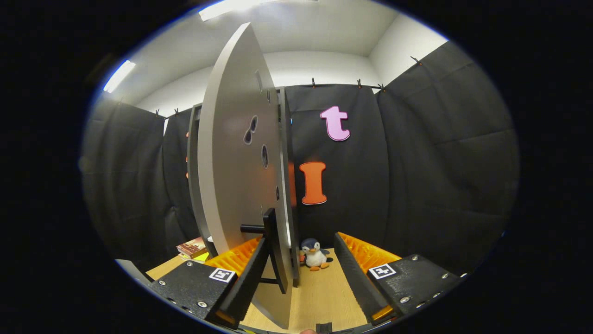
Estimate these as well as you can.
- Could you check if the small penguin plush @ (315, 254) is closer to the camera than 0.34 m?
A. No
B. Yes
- A. No
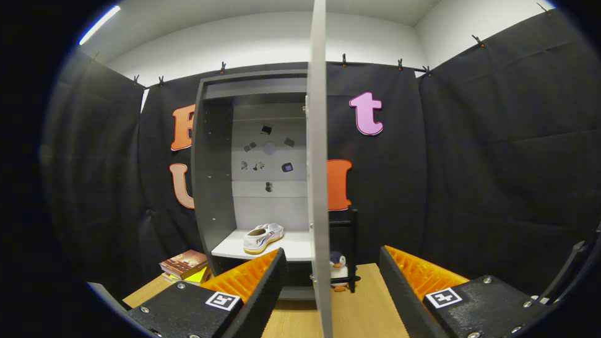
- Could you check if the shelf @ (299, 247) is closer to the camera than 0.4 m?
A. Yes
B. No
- B. No
